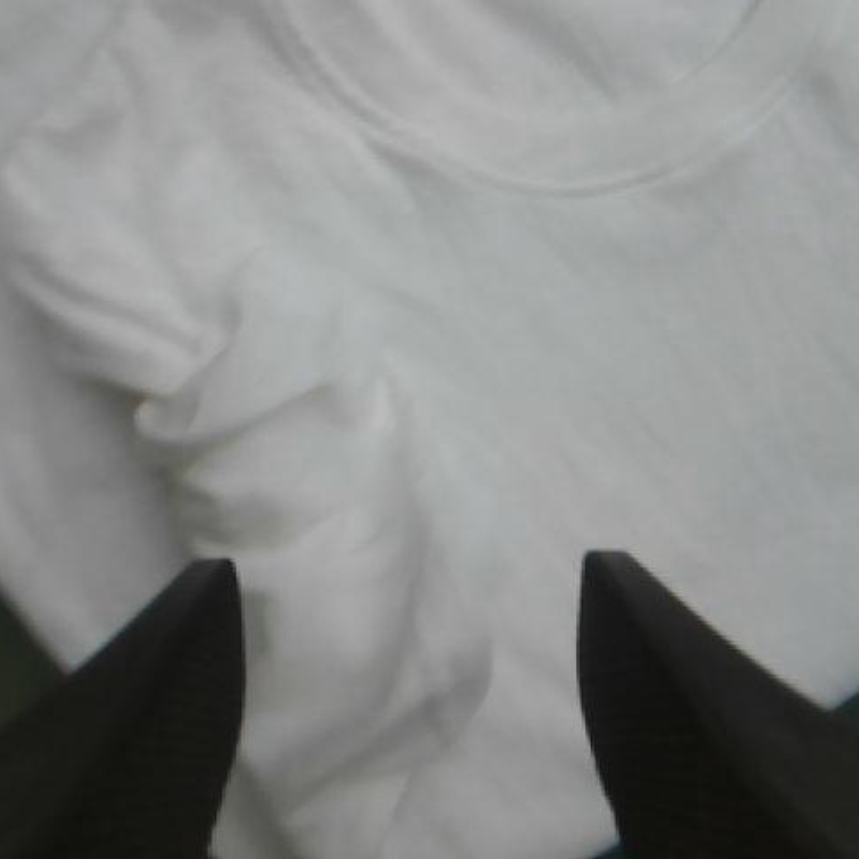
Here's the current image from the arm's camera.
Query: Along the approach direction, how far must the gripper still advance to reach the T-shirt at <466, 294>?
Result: Approximately 5.9 inches.
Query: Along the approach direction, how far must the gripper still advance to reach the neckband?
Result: Approximately 6.6 inches.
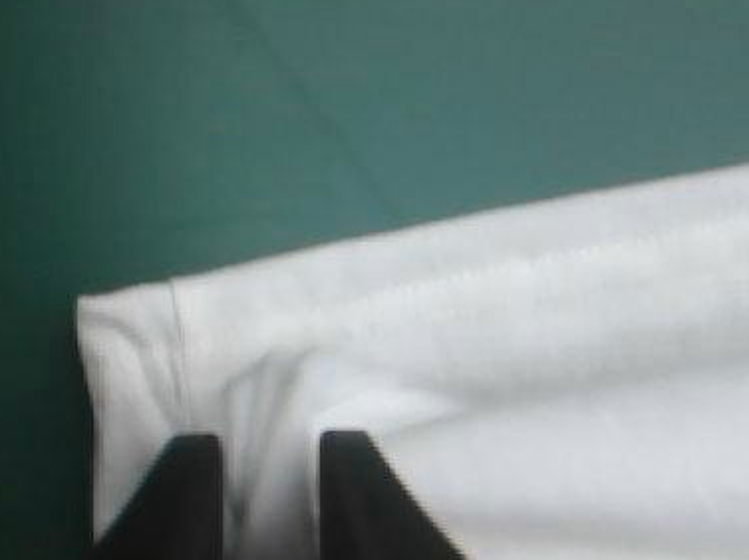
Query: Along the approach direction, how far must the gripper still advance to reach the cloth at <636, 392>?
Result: Approximately 2.0 inches.
